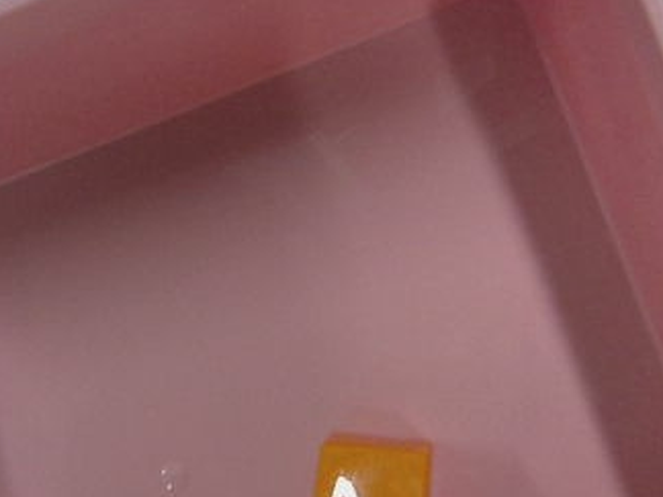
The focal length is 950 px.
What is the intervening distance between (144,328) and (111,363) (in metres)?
0.02

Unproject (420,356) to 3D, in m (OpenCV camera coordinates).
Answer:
(0.027, 0.033, 0.292)

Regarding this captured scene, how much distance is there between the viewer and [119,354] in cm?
30.7

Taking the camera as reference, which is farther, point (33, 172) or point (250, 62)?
point (33, 172)

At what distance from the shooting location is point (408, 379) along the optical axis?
0.960 feet

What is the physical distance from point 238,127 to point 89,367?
0.303 feet

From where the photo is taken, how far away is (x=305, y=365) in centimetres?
29.7

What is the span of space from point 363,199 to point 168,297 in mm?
70

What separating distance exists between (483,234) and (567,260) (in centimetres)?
2.6

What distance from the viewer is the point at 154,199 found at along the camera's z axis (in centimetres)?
30.8

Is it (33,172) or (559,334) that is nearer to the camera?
(559,334)

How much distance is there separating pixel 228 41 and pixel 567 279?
122mm

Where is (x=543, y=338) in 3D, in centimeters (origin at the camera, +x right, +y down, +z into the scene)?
(6.3, 2.7, 28.7)

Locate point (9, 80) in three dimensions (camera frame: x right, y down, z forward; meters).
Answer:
(-0.085, -0.044, 0.244)

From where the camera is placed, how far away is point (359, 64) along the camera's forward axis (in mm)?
300

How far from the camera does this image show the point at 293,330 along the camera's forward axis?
0.30 metres

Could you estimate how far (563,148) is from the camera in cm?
28.8

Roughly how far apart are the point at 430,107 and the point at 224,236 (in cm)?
7.7

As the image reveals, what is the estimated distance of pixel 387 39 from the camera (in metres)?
0.30

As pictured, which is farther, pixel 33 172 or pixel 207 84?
pixel 33 172

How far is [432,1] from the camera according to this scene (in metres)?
0.29
